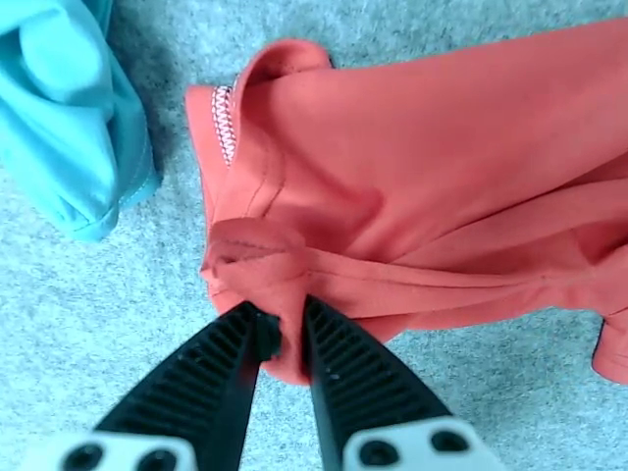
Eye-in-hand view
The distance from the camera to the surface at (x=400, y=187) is 16 cm.
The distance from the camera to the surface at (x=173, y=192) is 18 cm.
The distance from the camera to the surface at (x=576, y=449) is 26 cm.
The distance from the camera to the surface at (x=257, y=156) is 15 cm.
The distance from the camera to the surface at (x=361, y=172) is 16 cm.
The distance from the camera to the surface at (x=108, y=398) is 24 cm.
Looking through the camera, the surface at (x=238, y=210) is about 16 cm away.
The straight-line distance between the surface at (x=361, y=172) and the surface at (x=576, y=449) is 23 cm.
